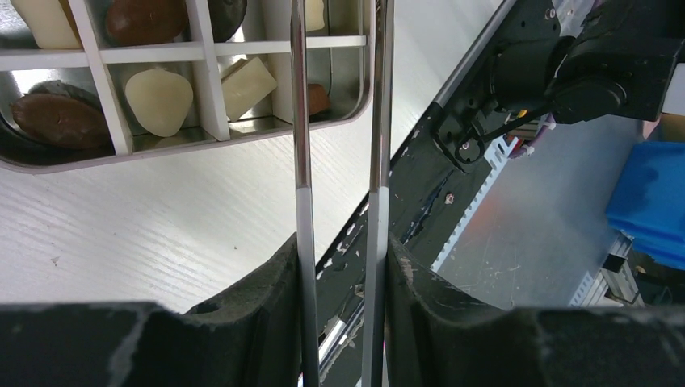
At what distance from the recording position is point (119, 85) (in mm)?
174

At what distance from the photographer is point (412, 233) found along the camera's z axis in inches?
13.24

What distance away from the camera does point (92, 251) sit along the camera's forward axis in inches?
7.92

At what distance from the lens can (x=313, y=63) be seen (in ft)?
0.693

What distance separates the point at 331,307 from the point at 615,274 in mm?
572

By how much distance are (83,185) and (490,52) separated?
339mm

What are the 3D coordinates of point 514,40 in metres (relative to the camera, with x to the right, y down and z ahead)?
(0.164, -0.152, 0.342)

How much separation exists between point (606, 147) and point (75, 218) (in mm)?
633

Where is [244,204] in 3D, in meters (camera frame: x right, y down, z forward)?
(-0.073, 0.007, 0.244)

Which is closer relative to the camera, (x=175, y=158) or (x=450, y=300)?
(x=450, y=300)

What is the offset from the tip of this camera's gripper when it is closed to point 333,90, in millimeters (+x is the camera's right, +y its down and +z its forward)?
(-8, -85, 73)

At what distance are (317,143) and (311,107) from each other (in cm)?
5.4

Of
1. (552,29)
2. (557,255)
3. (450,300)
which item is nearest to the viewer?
(450,300)

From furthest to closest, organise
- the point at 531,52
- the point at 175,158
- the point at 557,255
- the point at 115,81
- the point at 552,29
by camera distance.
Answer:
the point at 557,255 > the point at 552,29 > the point at 531,52 > the point at 175,158 > the point at 115,81

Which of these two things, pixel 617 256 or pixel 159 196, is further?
pixel 617 256

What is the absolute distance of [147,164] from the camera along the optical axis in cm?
20.6

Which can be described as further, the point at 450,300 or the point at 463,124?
the point at 463,124

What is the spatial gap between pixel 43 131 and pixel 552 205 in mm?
523

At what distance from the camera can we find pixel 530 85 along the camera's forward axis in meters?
0.297

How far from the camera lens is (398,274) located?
3.89 inches

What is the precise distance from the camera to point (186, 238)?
0.749ft

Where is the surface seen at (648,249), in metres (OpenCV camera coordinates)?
(0.529, 0.096, 0.609)

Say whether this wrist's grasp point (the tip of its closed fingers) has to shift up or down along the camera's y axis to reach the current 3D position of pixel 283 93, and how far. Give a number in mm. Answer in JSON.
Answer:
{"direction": "up", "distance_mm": 80}

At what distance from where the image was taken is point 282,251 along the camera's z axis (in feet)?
0.388

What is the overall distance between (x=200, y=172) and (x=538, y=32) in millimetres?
359

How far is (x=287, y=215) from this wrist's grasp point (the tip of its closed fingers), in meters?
0.124

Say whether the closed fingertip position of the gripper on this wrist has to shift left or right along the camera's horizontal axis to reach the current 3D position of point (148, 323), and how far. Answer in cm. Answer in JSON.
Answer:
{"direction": "left", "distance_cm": 1.9}
